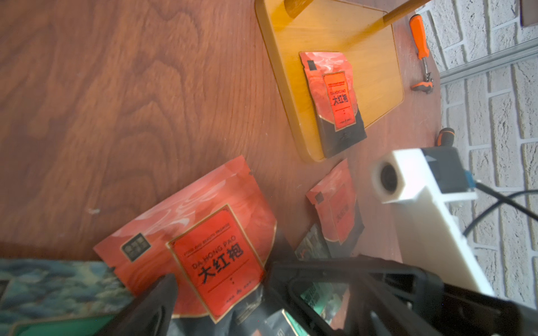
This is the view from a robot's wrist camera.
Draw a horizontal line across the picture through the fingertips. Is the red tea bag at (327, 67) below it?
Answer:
No.
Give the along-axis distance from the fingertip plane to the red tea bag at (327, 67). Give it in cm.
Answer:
14.0 cm more.
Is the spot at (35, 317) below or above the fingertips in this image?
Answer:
The spot at (35, 317) appears below the fingertips in the image.
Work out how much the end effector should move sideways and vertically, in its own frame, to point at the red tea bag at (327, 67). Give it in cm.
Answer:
It's 6.0 cm to the right and 9.1 cm up.
